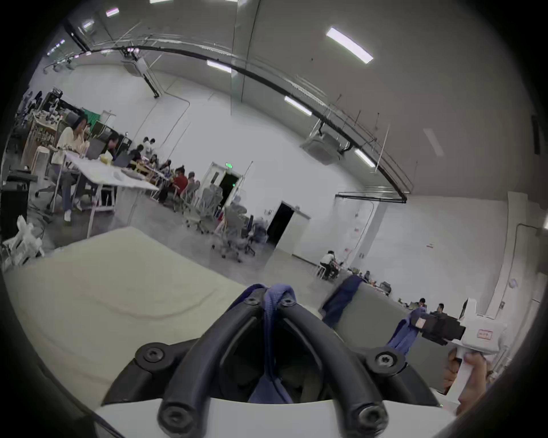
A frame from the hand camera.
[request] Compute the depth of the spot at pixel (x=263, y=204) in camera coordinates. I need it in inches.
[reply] 288.4 inches
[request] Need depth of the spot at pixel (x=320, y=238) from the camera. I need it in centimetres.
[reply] 819.3 centimetres
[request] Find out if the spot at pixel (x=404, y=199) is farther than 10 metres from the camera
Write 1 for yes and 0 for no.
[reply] 0
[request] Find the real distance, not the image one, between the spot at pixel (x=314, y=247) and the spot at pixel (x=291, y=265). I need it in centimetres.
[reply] 278.2 centimetres
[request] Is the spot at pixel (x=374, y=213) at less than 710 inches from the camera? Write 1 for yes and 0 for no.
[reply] 1
